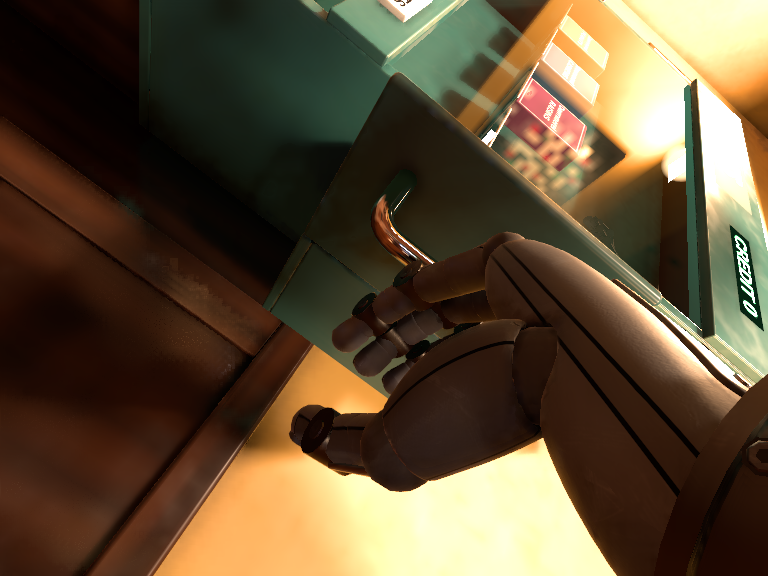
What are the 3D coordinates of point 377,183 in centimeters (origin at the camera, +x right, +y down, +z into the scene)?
(-0.3, -5.1, 20.7)

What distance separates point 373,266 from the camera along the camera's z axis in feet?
0.83

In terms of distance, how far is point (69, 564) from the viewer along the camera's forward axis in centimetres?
29.8

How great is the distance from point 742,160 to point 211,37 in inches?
26.12

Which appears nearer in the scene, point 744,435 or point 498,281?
point 744,435

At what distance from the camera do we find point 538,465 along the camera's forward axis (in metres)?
0.54

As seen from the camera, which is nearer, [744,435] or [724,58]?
[744,435]

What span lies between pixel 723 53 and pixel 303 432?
7.803 ft

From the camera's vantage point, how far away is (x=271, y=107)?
1.195 ft

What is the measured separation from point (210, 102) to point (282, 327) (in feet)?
0.72

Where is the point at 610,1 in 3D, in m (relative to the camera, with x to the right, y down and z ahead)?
(0.895, -1.132, 1.689)

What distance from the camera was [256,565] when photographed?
35.8 centimetres

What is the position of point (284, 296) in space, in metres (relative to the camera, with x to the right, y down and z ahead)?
(-0.075, 0.006, 0.320)

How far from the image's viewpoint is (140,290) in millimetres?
398

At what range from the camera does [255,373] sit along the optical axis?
1.309 ft

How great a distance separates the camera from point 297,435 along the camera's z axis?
0.438 ft

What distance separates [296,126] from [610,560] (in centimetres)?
36.9

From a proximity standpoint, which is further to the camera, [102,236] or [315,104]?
[102,236]

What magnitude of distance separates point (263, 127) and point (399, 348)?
0.30 m

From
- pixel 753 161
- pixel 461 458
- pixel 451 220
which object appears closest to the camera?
pixel 461 458

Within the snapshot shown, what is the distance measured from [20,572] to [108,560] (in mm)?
53

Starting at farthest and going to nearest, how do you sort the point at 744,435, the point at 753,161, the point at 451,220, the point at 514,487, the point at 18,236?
the point at 753,161 → the point at 514,487 → the point at 18,236 → the point at 451,220 → the point at 744,435

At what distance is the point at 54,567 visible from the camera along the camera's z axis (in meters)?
0.29
